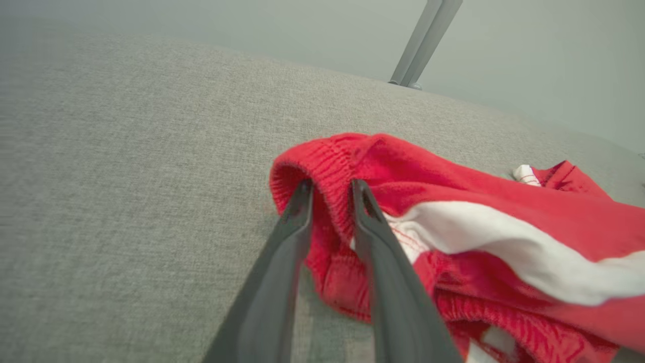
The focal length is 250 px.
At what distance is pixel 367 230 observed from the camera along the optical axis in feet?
0.250

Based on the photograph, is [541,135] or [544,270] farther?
[541,135]

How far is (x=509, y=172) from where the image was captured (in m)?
0.218

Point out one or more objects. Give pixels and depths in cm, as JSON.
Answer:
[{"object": "garment", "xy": [453, 202], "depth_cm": 9.3}]

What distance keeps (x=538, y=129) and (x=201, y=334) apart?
0.433 metres

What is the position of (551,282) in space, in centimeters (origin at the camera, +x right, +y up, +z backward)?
(7.6, -3.7, -7.8)

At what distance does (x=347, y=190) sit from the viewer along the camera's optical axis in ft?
0.319

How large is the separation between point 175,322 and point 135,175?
0.079 metres

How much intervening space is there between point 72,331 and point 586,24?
0.895m

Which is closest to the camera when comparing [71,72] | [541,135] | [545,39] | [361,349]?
[361,349]

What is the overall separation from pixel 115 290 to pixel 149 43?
224 mm

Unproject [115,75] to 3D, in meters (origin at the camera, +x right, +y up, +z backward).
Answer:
(-0.155, 0.073, -0.178)

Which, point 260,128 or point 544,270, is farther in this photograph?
point 260,128

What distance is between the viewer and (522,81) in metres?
0.616

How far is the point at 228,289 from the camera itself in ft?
0.347

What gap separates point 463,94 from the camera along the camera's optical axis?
0.640m

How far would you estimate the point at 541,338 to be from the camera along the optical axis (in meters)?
0.084

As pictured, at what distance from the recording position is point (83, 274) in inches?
3.78
